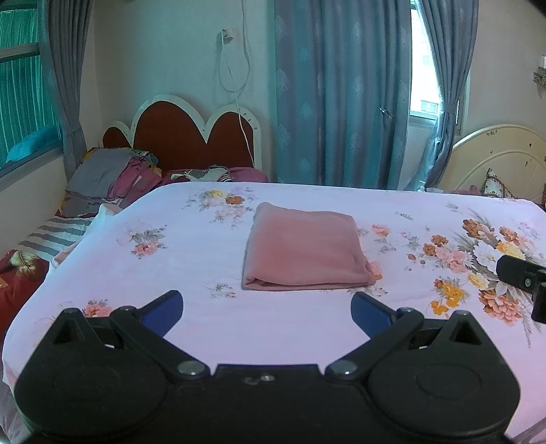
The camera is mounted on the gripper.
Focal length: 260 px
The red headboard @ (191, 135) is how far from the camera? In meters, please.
1.684 m from the camera.
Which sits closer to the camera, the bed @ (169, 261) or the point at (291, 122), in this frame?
Closer: the bed @ (169, 261)
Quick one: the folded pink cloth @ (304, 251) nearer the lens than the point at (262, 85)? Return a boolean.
true
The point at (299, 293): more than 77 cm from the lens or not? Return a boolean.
false
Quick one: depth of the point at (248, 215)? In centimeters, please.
Its depth is about 70.8 cm.
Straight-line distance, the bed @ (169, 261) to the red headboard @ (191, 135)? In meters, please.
1.413 m or so.
